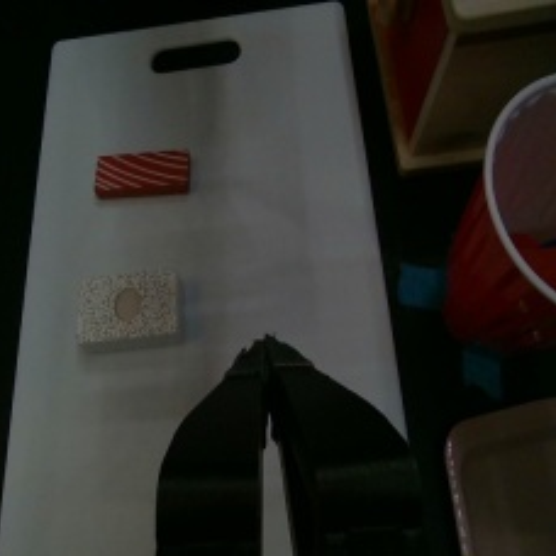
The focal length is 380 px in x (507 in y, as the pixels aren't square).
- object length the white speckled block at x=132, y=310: 0.066 meters
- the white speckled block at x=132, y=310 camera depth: 0.255 meters
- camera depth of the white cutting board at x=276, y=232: 0.288 meters
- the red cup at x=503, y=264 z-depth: 0.174 meters
